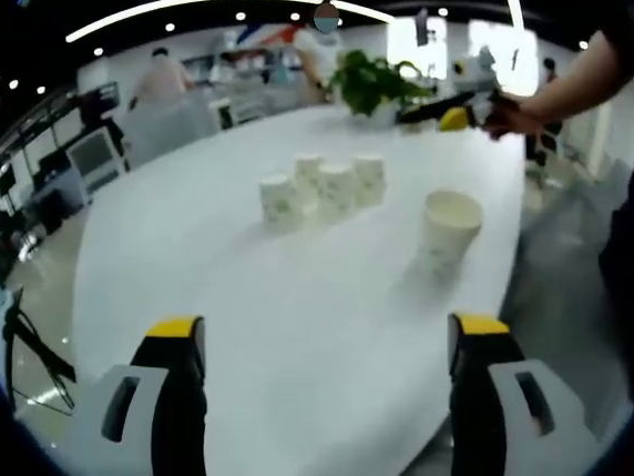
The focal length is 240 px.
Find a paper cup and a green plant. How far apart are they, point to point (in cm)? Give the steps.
Paper cup: pixel (279, 202), depth ~ 33.6 cm
Green plant: pixel (368, 82), depth ~ 67.2 cm
Difference across the image ~ 47.1 cm
Depth difference = 67.2 - 33.6 = 33.6 cm
Total distance = sqrt(difference across the image**2 + depth difference**2) = sqrt(47.1**2 + 33.6**2) = 57.9 cm
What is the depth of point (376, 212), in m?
0.397
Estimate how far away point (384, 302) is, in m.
0.251
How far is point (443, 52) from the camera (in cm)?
371.2
